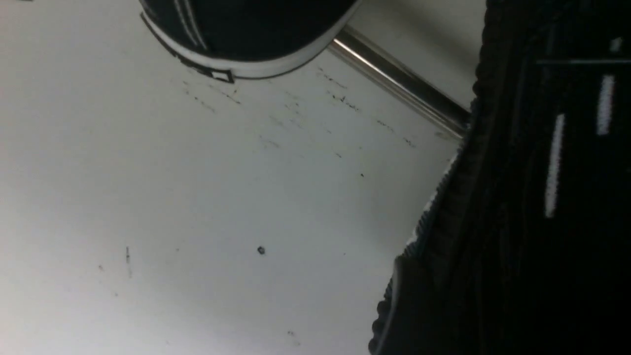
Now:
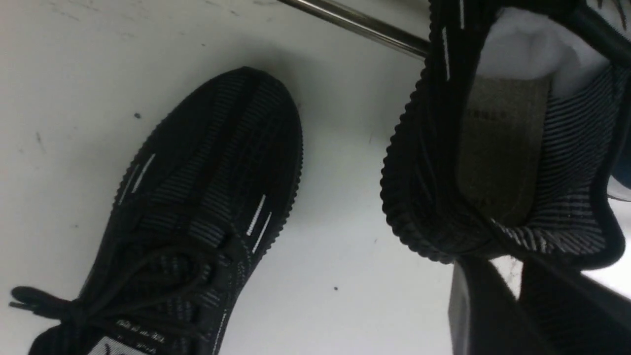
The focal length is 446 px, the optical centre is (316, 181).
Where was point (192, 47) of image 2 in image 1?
[357, 182]
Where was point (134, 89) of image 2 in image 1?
[272, 224]
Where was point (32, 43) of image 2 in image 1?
[156, 136]
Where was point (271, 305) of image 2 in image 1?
out of view
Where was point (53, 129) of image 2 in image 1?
[154, 254]
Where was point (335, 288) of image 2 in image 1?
out of view
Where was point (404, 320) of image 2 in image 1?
out of view
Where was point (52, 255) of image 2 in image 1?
out of view
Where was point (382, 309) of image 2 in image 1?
out of view
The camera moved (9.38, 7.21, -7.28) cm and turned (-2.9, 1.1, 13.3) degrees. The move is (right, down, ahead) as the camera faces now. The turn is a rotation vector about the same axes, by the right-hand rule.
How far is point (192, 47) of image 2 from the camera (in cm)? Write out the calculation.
In image 1: (357, 182)
Lens distortion: small
Corrected for the turn = (357, 182) rotated by (2.9, -1.1, -13.3) degrees = (345, 151)
Parallax in x = 345 - 192 = 153 px
Pixels from centre = 345 - 316 = 29 px
Depth = (focal length * move right - pixels from centre * move ahead) / parallax = (446 * 9.38 - 29 * (-7.28)) / 153 = (4183.48 - (-211.12)) / 153 = 4394.6 / 153 = 28.7 cm
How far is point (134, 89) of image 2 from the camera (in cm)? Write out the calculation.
In image 1: (272, 224)
Lens distortion: small
Corrected for the turn = (272, 224) rotated by (2.9, -1.1, -13.3) degrees = (272, 211)
Parallax in x = 272 - 134 = 138 px
Pixels from centre = 272 - 316 = -44 px
Depth = (focal length * move right - pixels from centre * move ahead) / parallax = (446 * 9.38 - (-44) * (-7.28)) / 138 = (4183.48 - 320.32) / 138 = 3863.16 / 138 = 28.0 cm
